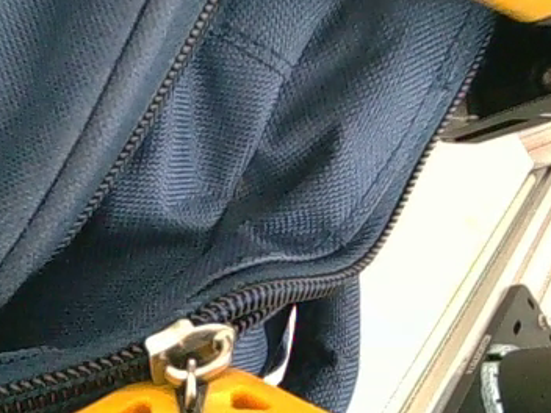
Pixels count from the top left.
Between the spot at (x=219, y=366) and the spot at (x=517, y=39), which is further from where the shot was taken?
Answer: That's the spot at (x=517, y=39).
Between the spot at (x=182, y=398) and the spot at (x=443, y=177), which is further from where the shot was taken?
Answer: That's the spot at (x=443, y=177).
Between the spot at (x=334, y=147) and the spot at (x=500, y=246), which is further from where the shot was taken?
Answer: That's the spot at (x=500, y=246).
Need depth of the spot at (x=545, y=321) from the camera.
Answer: It's roughly 530 mm from the lens.
